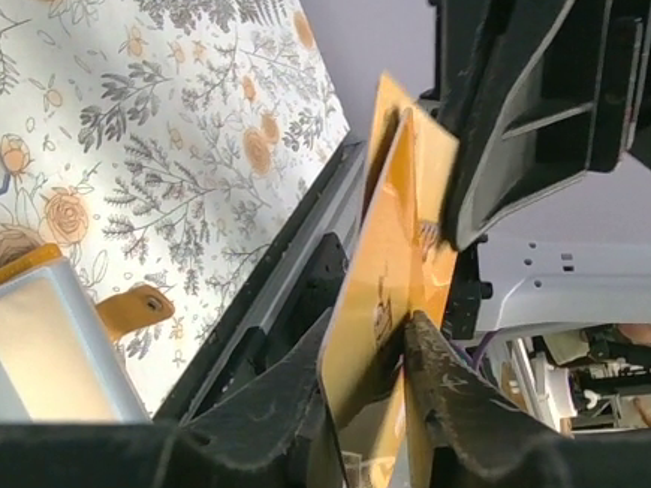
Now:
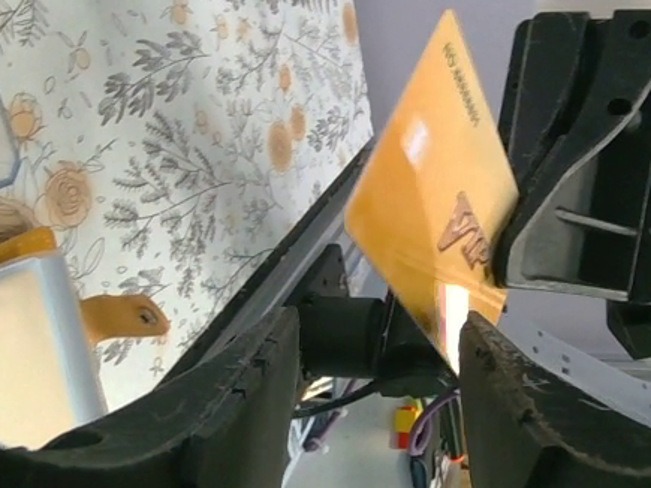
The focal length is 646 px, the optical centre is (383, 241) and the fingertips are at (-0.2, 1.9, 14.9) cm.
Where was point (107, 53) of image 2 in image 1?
[76, 90]
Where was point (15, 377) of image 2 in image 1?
[50, 373]
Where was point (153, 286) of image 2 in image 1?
[160, 288]
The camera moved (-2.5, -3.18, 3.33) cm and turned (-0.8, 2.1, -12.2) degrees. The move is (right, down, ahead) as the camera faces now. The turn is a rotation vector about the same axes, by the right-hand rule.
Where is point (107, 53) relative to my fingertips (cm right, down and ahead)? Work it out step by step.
In image 1: (76, 90)
Lens distortion: small
With the camera's turn undone = (76, 90) rotated by (0.8, -2.1, 12.2) degrees = (86, 12)
Disparity in y = 12 - 53 = -41 px
Pixels from centre = 12 - 241 = -229 px
Depth = (focal length * move down - pixels from centre * move ahead) / disparity = (646 * (-3.18) - (-229) * 3.33) / (-41) = (-2054.28 - (-762.57)) / (-41) = -1291.71 / (-41) = 31.5 cm
Right of the camera: about -13.6 cm
Down from the camera: about -9.3 cm
Offset = (right, down, depth) - fingertips = (-13.6, -9.3, 31.5) - (-0.2, 1.9, 14.9) = (-13.4, -11.2, 16.6) cm
Between the fingers? no
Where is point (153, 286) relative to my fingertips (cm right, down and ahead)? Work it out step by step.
In image 1: (160, 288)
Lens distortion: small
With the camera's turn undone = (160, 288) rotated by (0.8, -2.1, 12.2) degrees = (129, 228)
Disparity in y = 228 - 286 = -58 px
Pixels from centre = 228 - 241 = -13 px
Depth = (focal length * move down - pixels from centre * move ahead) / disparity = (646 * (-3.18) - (-13) * 3.33) / (-58) = (-2054.28 - (-43.29)) / (-58) = -2010.99 / (-58) = 34.7 cm
Right of the camera = (x - centre x) * depth / focal length = (153 - 383) * 34.7 / 646 = -12.4 cm
Down from the camera = (y - centre y) * depth / focal length = (286 - 241) * 34.7 / 646 = 2.4 cm
Offset = (right, down, depth) - fingertips = (-12.4, 2.4, 34.7) - (-0.2, 1.9, 14.9) = (-12.2, 0.5, 19.8) cm
Between the fingers? no
